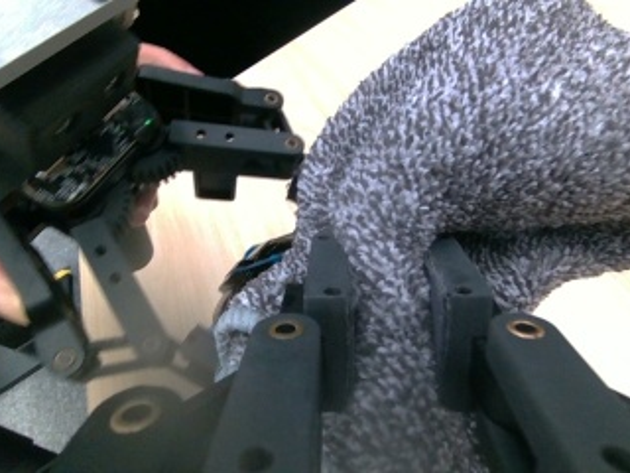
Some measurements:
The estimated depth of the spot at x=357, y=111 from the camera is 9.5 centimeters.
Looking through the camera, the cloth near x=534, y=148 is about 7.5 centimeters away.
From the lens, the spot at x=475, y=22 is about 8.3 centimeters away.
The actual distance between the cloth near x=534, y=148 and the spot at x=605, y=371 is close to 17.5 centimeters.
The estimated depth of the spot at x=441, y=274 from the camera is 7.7 centimeters.
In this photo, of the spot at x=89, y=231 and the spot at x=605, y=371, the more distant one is the spot at x=605, y=371.
